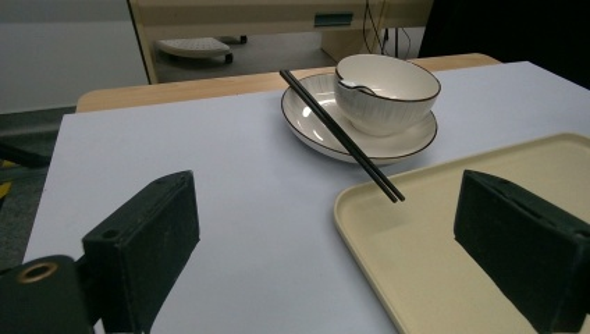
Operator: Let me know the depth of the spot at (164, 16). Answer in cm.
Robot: Roughly 119.7 cm.
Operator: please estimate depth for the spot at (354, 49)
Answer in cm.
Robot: Roughly 178.1 cm.
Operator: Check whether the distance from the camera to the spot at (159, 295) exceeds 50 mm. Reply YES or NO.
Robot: YES.
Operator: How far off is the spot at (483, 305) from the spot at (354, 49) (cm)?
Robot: Roughly 176.7 cm.
